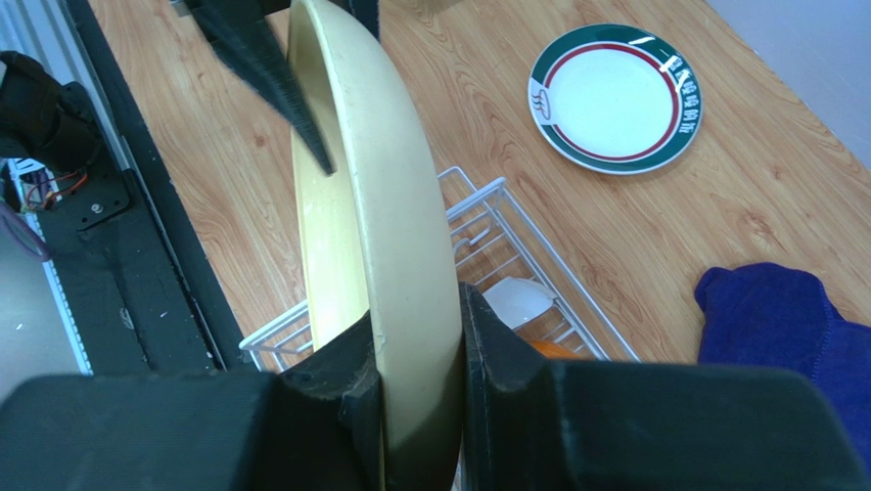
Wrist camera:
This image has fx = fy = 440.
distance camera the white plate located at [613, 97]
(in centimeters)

about 52.4 cm

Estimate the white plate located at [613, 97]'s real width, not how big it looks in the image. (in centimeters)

about 20.3 cm

